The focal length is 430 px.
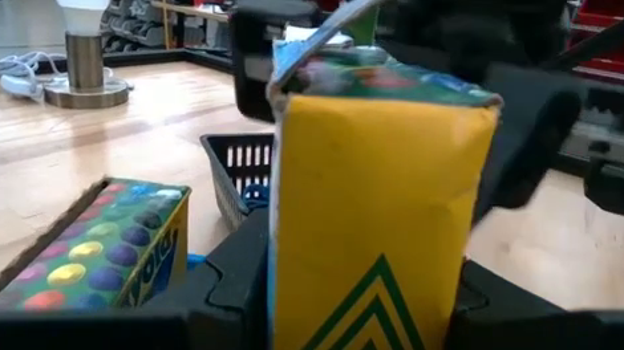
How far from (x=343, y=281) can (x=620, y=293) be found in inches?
12.27

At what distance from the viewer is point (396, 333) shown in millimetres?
62

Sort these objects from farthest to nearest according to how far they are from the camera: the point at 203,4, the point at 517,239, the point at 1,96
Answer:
the point at 203,4 → the point at 1,96 → the point at 517,239

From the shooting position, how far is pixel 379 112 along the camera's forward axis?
53mm

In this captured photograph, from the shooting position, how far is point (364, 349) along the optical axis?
6.2cm

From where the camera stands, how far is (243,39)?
0.559 feet

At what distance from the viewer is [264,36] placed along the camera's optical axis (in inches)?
6.67

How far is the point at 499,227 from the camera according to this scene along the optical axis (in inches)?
13.88

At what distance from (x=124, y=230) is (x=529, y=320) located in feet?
0.282

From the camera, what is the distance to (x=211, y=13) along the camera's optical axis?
229.3cm

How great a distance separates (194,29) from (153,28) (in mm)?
347

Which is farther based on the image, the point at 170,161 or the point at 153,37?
the point at 153,37

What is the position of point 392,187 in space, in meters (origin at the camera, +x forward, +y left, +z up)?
(0.055, -0.010, -0.002)

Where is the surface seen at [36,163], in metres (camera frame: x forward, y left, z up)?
(0.338, 0.227, 0.009)

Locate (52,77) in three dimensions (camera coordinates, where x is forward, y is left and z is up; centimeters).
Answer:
(55.3, 35.3, 13.2)

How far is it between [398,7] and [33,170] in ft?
1.017

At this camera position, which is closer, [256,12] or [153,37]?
[256,12]

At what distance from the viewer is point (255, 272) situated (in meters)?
0.071

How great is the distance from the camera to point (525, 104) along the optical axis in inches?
5.26

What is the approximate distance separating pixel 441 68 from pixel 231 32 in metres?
0.083

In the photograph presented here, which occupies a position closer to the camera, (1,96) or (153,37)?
(1,96)

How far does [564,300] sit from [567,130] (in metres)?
0.182

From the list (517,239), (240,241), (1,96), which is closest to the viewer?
(240,241)
